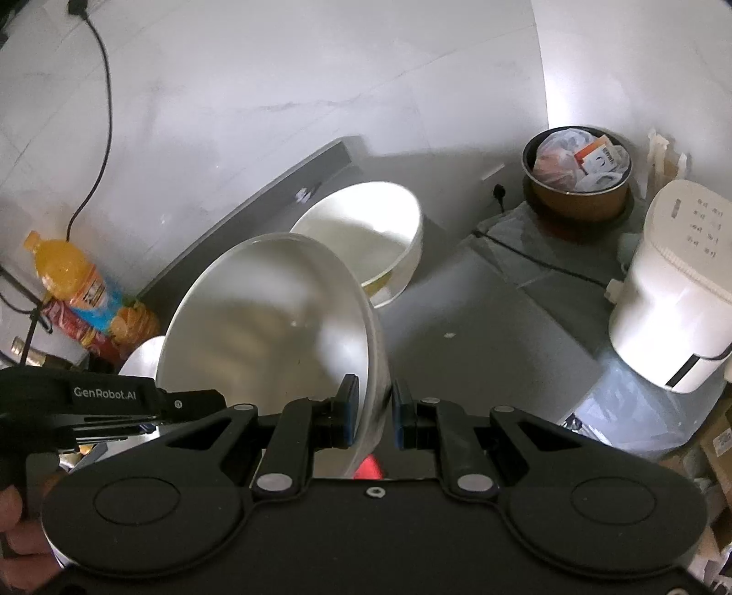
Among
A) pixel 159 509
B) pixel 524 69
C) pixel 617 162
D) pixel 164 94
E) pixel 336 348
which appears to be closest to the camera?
pixel 159 509

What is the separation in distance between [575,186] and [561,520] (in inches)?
23.67

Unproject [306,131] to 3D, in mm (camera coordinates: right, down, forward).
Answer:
(-112, -259, 470)

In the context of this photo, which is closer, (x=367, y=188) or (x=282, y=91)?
(x=367, y=188)

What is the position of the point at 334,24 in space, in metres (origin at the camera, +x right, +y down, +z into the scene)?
(-0.065, -0.403, 0.372)

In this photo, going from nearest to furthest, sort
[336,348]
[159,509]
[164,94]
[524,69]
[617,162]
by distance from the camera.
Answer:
[159,509]
[336,348]
[164,94]
[617,162]
[524,69]

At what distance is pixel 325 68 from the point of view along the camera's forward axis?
0.416 metres

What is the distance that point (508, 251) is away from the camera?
0.595 meters

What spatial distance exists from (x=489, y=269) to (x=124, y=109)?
500 millimetres

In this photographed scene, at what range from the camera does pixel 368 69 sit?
0.448 meters

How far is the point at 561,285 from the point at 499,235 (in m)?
0.168

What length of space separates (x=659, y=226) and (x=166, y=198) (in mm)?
647

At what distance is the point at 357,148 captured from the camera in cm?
53.1

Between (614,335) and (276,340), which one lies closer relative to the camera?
(276,340)

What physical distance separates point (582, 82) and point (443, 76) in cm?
33.2

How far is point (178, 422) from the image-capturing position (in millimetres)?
131

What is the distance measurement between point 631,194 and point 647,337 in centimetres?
34.9

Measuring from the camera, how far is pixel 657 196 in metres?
0.303

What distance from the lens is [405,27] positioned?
0.420m

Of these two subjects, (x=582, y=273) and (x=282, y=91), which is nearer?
(x=282, y=91)

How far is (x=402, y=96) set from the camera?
1.659 feet

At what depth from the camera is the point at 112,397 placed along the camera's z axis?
95 mm

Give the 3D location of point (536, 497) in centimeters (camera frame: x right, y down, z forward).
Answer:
(2.8, 3.5, 4.7)
